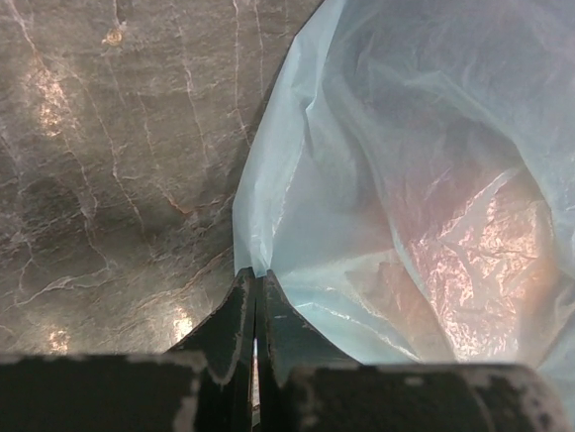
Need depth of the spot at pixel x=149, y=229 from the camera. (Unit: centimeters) 12.6 cm.
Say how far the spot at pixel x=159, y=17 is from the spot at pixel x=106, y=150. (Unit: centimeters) 3.6 cm.
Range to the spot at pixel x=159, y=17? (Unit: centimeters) 10.5 cm.
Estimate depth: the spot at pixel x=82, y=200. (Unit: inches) 4.2 in.
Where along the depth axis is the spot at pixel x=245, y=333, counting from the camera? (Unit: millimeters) 91 mm.
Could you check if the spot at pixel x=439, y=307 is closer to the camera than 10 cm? No.
